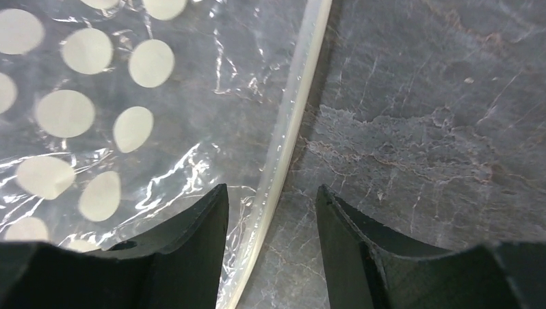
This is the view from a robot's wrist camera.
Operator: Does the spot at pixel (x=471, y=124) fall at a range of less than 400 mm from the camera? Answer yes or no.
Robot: Yes
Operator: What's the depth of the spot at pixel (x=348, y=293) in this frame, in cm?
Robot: 8.2
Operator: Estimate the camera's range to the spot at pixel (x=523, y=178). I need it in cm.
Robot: 14.9
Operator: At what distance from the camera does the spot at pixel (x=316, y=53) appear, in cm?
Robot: 16.9
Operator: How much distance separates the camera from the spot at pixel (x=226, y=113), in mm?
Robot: 185
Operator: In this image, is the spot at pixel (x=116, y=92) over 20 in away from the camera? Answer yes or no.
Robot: No
